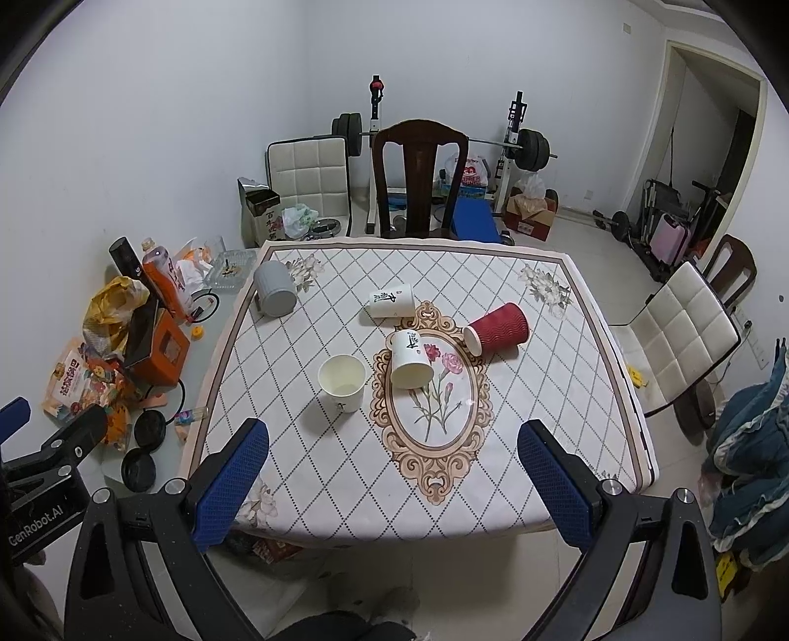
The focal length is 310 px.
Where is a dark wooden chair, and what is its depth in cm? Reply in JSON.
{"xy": [419, 178], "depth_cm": 122.6}
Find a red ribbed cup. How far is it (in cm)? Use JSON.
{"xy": [498, 328], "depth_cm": 53.9}
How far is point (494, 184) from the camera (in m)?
2.128
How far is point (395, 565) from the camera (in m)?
0.877
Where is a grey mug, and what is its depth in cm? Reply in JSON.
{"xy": [275, 289], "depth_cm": 58.0}
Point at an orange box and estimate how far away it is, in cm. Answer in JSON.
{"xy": [165, 358], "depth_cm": 49.2}
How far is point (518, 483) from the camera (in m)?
0.425
